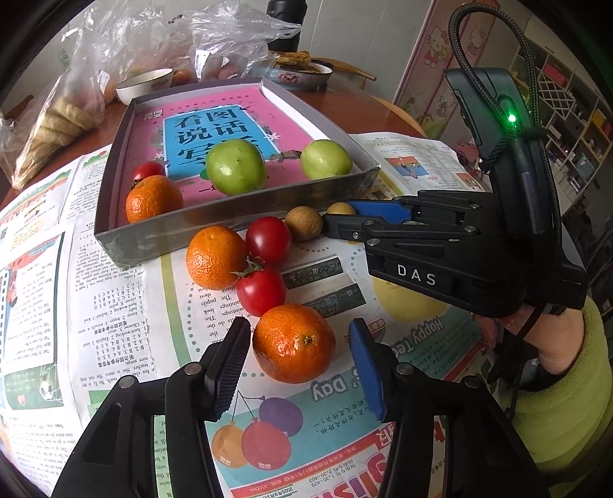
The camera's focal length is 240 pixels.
- The orange seen at <294, 343> — how wide is it in reality?
- 3.9 cm
- How far away does the cherry tomato seen at <149, 168> sit from the point where this was shot?
- 15.2 cm
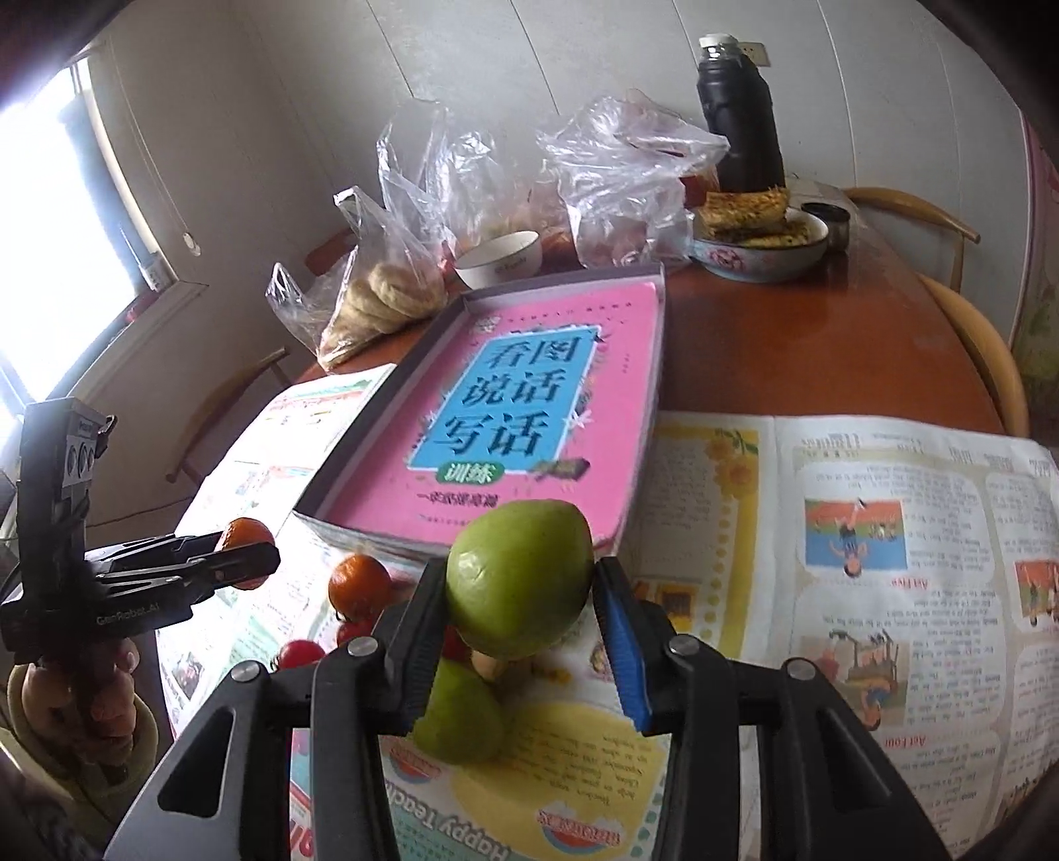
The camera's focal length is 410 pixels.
- The green fruit seen at <520, 563> — how wide is it in reality?
- 3.9 cm
- How far away does the white bowl seen at <729, 261> sit from the point where this was shot?
- 32.0 cm
